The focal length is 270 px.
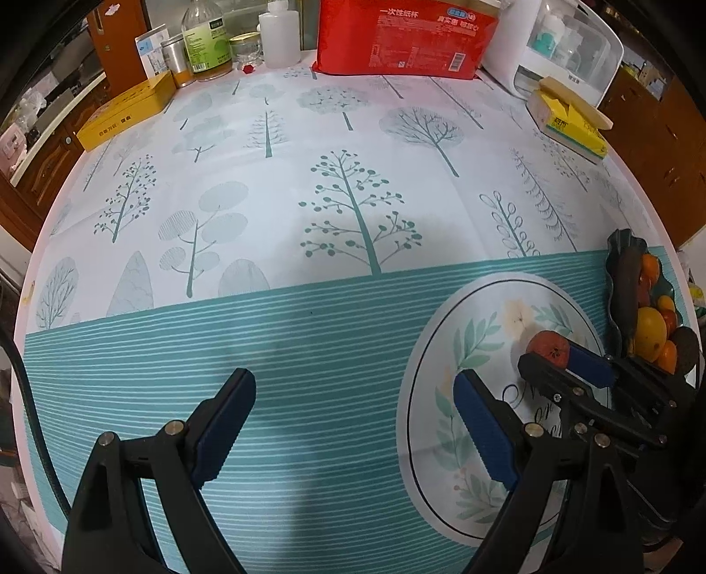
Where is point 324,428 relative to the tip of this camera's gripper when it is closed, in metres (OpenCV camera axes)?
(-0.015, 0.036, 0.007)

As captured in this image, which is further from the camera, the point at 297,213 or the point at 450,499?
the point at 297,213

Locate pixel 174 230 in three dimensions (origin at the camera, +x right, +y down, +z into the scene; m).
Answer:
(-0.143, -0.056, 0.180)

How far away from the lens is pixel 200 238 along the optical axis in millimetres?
178

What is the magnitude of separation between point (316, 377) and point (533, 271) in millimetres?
182

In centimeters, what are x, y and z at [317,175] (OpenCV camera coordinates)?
(-2.7, -10.1, 20.4)

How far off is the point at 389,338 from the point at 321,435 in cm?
6.8

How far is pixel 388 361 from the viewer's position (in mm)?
153

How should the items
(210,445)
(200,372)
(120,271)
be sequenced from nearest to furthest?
(210,445) → (200,372) → (120,271)

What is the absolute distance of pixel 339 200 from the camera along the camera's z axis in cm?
19.4

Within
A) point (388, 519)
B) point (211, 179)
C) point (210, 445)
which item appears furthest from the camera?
point (211, 179)

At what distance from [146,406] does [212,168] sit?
0.676ft

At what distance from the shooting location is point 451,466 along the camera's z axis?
0.13 m

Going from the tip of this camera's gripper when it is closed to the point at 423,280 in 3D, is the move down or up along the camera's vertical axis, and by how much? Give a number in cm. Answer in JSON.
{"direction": "up", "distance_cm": 4.7}

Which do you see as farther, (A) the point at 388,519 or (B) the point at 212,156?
(B) the point at 212,156

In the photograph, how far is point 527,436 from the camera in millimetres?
64

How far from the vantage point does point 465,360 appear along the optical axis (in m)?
0.15

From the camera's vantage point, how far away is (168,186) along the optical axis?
0.20m

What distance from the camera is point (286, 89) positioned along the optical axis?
269mm

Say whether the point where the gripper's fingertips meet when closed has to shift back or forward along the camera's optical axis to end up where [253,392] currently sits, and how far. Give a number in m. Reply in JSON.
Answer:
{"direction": "back", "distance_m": 0.023}

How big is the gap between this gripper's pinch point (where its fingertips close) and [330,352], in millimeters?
26

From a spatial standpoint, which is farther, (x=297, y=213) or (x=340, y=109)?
(x=340, y=109)

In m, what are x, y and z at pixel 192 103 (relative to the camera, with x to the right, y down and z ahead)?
(-0.231, -0.284, 0.265)

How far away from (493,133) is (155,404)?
424 mm

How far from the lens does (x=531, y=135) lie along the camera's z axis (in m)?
0.27

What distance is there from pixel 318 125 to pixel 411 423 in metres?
0.27

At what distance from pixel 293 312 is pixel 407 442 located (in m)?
0.10
